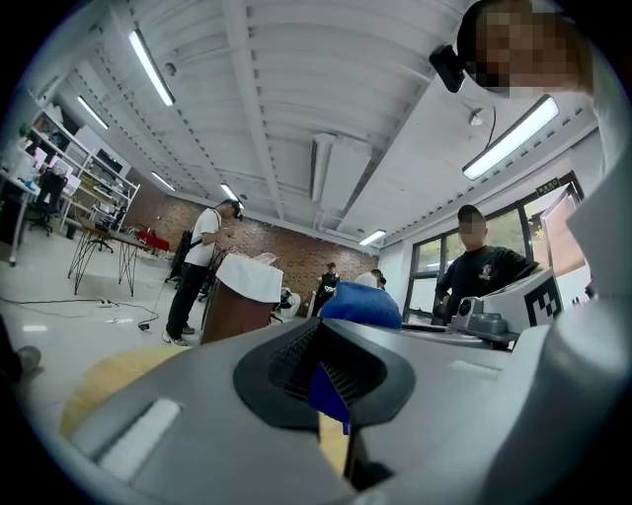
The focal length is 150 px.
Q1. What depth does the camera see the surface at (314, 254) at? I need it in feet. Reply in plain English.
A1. Estimated at 14.8 ft.

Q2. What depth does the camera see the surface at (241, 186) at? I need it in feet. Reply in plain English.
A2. Estimated at 12.1 ft.

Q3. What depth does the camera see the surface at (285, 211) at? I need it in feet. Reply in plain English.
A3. Estimated at 14.7 ft.

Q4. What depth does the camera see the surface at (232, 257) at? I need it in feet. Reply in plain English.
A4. Estimated at 2.8 ft.

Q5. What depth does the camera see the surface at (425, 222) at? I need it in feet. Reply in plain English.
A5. Estimated at 9.0 ft.

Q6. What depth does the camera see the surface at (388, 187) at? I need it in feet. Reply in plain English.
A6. Estimated at 7.8 ft.

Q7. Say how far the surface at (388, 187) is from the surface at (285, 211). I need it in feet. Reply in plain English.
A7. About 10.1 ft, straight-line.

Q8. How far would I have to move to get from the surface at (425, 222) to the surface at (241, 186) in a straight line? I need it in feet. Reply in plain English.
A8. It comes to 15.1 ft.

